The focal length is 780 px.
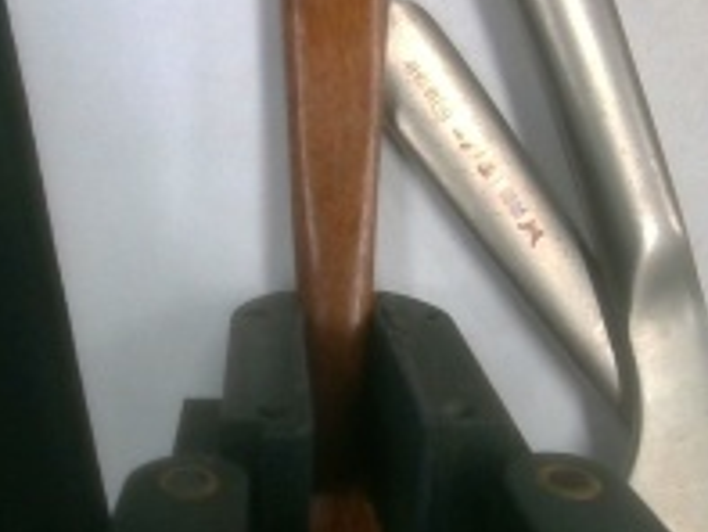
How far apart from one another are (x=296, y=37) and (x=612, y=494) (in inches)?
2.11

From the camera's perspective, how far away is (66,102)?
10.5 cm

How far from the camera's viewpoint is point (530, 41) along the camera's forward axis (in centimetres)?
11.1

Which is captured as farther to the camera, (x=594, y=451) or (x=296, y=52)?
(x=594, y=451)

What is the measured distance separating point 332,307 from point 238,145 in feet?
0.11

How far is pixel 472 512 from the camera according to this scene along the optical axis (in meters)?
0.07

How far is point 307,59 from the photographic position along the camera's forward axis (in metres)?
0.08

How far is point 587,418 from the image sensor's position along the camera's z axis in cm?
11.6

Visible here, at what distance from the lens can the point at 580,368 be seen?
11.3 centimetres

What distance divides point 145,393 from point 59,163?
0.113 ft

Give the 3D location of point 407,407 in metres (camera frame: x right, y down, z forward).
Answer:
(0.005, 0.014, 0.077)

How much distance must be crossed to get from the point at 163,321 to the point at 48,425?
0.098 ft

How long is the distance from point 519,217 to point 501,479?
4.8 centimetres

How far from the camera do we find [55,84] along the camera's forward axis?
105mm

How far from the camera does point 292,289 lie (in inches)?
4.02

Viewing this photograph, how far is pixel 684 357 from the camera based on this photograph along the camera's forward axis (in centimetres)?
11.4

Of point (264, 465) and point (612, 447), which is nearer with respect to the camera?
point (264, 465)

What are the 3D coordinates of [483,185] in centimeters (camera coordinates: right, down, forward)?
(1.7, -1.1, 10.9)

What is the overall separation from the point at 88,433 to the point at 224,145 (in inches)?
1.78

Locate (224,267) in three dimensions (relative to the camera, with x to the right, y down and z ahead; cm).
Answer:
(-1.8, 0.0, 10.9)

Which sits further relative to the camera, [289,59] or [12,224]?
[12,224]
